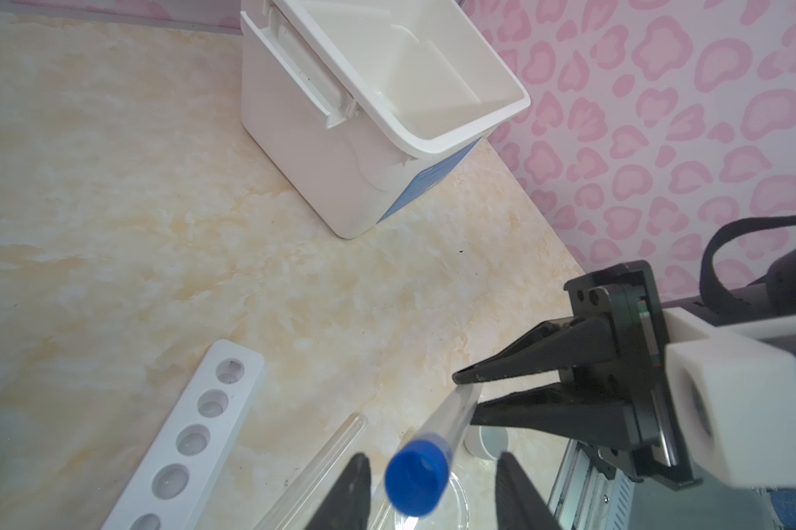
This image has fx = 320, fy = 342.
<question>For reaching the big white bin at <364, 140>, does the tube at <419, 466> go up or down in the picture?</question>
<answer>up</answer>
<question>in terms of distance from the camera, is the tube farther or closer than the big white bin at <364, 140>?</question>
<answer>closer</answer>
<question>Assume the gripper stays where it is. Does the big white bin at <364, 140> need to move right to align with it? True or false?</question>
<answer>true</answer>
